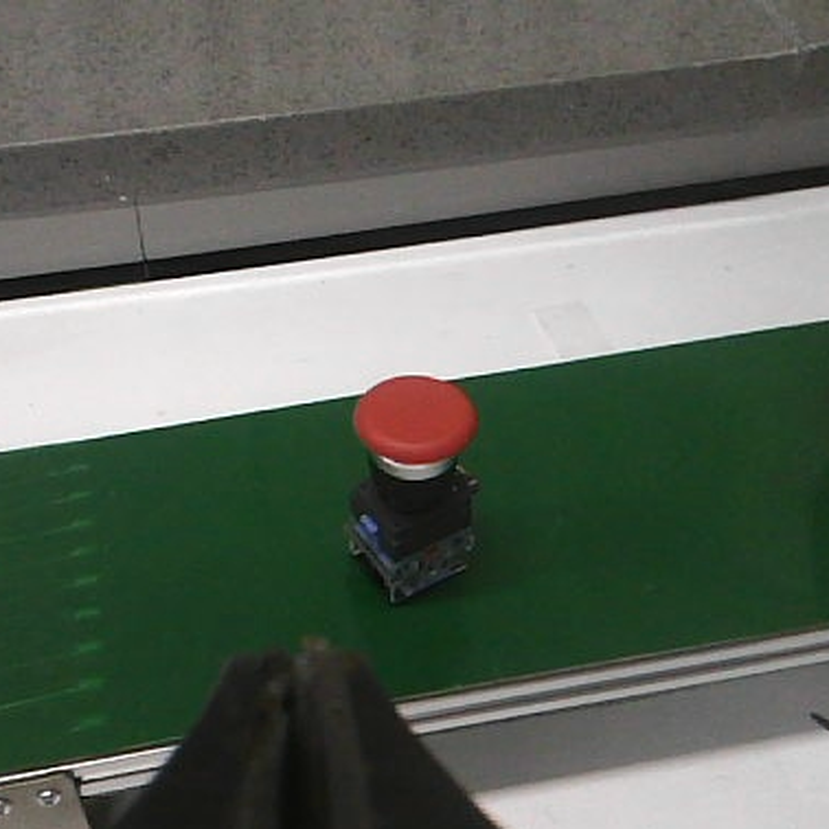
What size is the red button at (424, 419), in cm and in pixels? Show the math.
Real size ≈ 3.8 cm
Edge pixels: (354, 419), (477, 419)
Apparent size = 477 - 354 = 123 px
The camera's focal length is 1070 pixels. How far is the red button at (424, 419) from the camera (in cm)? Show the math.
Depth = focal length × real size / apparent size = 1070 × 3.8 / 123 = 33.1 cm
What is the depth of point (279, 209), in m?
0.615
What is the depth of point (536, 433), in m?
0.432
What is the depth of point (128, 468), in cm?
43.2
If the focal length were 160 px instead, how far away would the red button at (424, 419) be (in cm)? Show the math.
Depth = focal length × real size / apparent size = 160 × 3.8 / 123 = 4.9 cm
